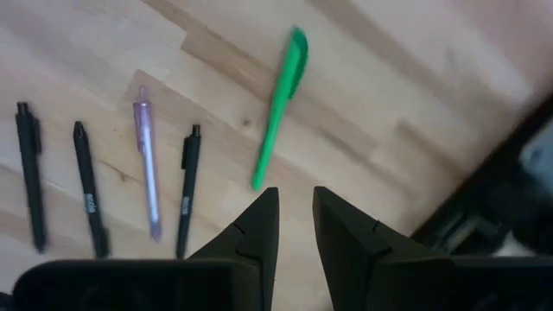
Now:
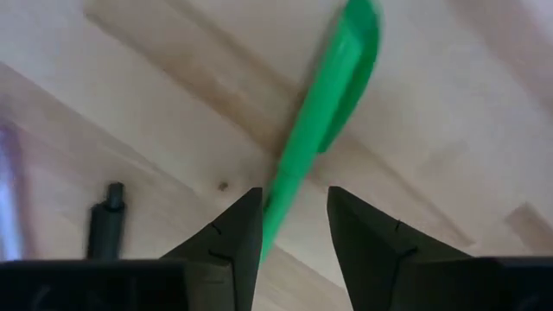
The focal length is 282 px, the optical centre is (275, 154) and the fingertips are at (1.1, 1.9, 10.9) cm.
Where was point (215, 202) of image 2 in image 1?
[242, 133]
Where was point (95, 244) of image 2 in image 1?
[186, 158]
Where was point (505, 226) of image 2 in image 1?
[395, 135]
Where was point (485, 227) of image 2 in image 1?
[382, 135]
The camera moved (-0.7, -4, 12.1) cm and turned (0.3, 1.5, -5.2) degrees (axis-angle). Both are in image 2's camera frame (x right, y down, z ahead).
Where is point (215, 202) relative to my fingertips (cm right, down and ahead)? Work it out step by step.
Match in image 1: (242, 133)
Lens distortion: small
Corrected for the turn = (242, 133) rotated by (-0.3, -1.5, 5.2) degrees = (236, 131)
Parallax in y = 131 - 202 = -71 px
Pixels from centre = 131 - 154 = -23 px
Depth = (focal length * move down - pixels from centre * move ahead) / parallax = (282 * (-4) - (-23) * 12.1) / (-71) = (-1128 - (-278.3)) / (-71) = -849.7 / (-71) = 12.0 cm
Right of the camera = (x - centre x) * depth / focal length = (215 - 275) * 12.0 / 282 = -2.6 cm
Down from the camera = (y - centre y) * depth / focal length = (202 - 154) * 12.0 / 282 = 2.0 cm
Offset = (right, down, depth) - fingertips = (-2.6, 2.0, 12.0) - (1.1, 1.9, 10.9) = (-3.7, 0.1, 1.1) cm
Is that point where the fingertips would close? maybe
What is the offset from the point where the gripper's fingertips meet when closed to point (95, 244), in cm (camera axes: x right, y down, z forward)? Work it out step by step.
Match in image 1: (186, 158)
Lens distortion: small
Corrected for the turn = (186, 158) rotated by (-0.3, -1.5, 5.2) degrees = (178, 151)
Parallax in y = 151 - 244 = -93 px
Pixels from centre = 151 - 154 = -3 px
Depth = (focal length * move down - pixels from centre * move ahead) / parallax = (282 * (-4) - (-3) * 12.1) / (-93) = (-1128 - (-36.3)) / (-93) = -1091.7 / (-93) = 11.7 cm
Right of the camera = (x - centre x) * depth / focal length = (95 - 275) * 11.7 / 282 = -7.5 cm
Down from the camera = (y - centre y) * depth / focal length = (244 - 154) * 11.7 / 282 = 3.7 cm
Offset = (right, down, depth) - fingertips = (-7.5, 3.7, 11.7) - (1.1, 1.9, 10.9) = (-8.6, 1.8, 0.8) cm
Is that point where the fingertips would close? no
